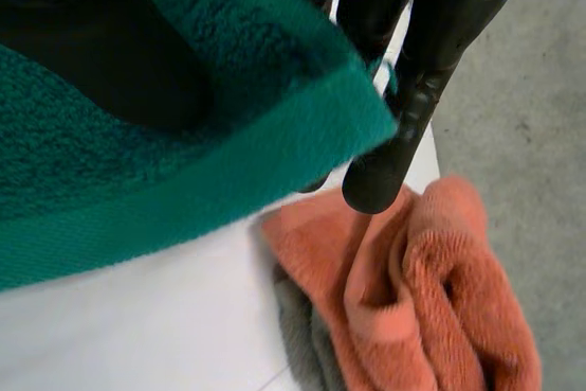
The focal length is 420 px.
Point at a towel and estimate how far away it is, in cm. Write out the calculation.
Pixel: (408, 287)
Opposite edges: (338, 360), (512, 294)
Span in the image = sqrt((512 - 338)^2 + (360 - 294)^2) = 186 px
True span: about 9.1 cm
Depth = focal length * true span / span in the image = 420 * 9.1 / 186 = 20.5 cm
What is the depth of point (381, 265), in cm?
23.7
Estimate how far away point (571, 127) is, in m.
0.488
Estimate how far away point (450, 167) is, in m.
0.583
